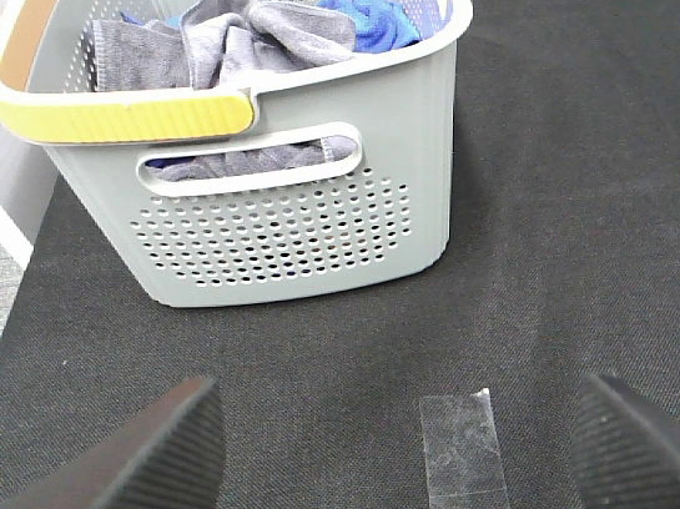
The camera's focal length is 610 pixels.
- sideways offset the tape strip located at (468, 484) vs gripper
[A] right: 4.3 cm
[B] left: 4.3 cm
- [A] right: 4.3 cm
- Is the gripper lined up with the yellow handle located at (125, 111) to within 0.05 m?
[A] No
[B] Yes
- [A] No
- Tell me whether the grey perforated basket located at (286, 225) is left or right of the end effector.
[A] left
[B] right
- [A] left
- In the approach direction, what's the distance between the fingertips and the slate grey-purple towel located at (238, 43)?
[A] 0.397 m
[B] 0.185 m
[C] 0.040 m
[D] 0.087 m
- [A] 0.397 m
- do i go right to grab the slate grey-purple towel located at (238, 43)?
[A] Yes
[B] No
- [B] No
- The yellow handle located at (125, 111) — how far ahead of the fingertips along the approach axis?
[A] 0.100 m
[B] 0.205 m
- [B] 0.205 m
